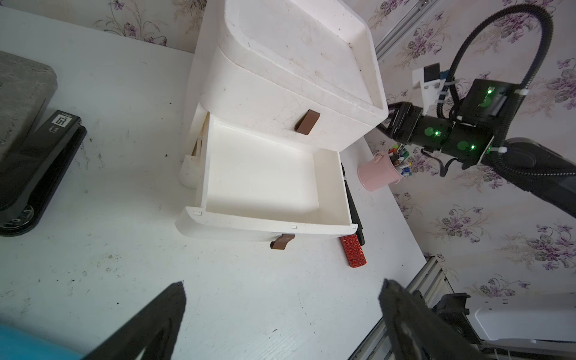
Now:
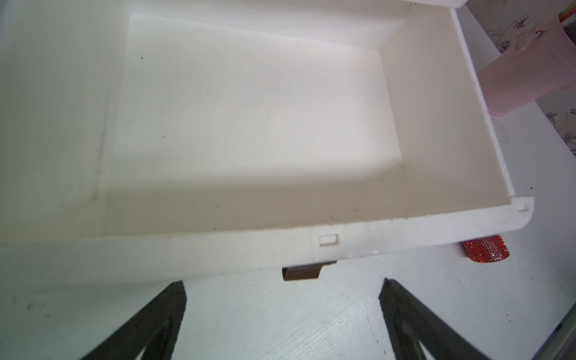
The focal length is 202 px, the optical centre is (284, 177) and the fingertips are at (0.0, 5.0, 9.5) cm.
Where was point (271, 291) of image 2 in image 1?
[248, 274]
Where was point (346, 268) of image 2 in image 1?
[288, 265]
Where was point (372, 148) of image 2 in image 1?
[306, 199]
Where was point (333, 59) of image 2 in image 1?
[294, 157]
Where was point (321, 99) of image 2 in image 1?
[288, 175]
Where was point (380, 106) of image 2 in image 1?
[312, 182]
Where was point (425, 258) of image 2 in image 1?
[329, 264]
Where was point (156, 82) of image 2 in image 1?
[220, 157]
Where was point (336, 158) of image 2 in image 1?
[291, 203]
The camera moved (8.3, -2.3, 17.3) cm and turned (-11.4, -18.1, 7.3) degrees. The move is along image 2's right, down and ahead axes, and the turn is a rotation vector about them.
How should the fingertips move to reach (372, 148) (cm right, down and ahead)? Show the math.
Same point in image 1: (306, 199)
Lens distortion: small
Corrected for the turn = (306, 199) rotated by (11.4, 18.1, -7.3) degrees = (376, 151)
Disparity in x = 376 − 372 = 4 px, too small to triangulate
Depth ≈ 18.3 cm
Right of the camera ≈ 7.9 cm
Down from the camera ≈ -2.4 cm
Offset = (right, down, depth) − fingertips = (7.9, -2.4, 18.3) − (0.0, 5.0, 9.5) = (7.9, -7.4, 8.8) cm
Between the fingers? no
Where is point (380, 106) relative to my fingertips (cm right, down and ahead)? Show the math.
Same point in image 1: (312, 182)
Lens distortion: small, but non-square pixels can throw off triangulation
Depth ≈ 18.4 cm
Right of the camera ≈ 8.7 cm
Down from the camera ≈ -6.1 cm
Offset = (right, down, depth) − fingertips = (8.7, -6.1, 18.4) − (0.0, 5.0, 9.5) = (8.7, -11.1, 8.9) cm
Between the fingers? no
